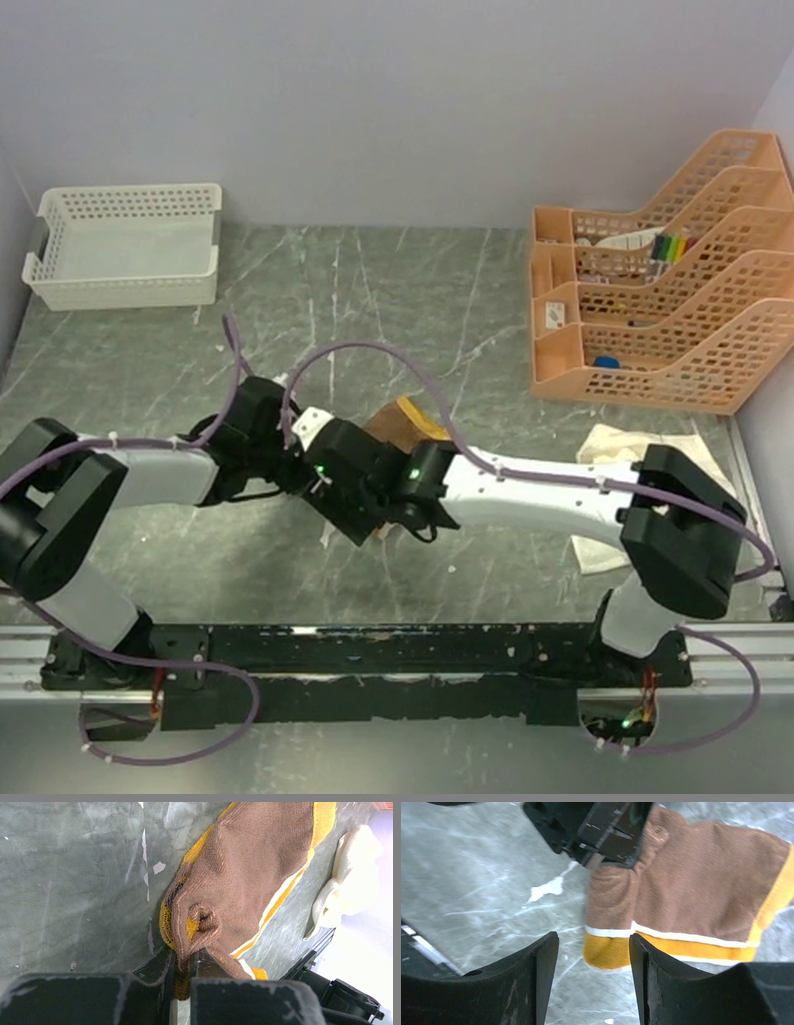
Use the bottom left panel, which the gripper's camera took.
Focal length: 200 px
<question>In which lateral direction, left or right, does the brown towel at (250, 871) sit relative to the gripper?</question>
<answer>right</answer>
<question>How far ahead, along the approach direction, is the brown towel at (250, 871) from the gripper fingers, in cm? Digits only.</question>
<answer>4.7</answer>
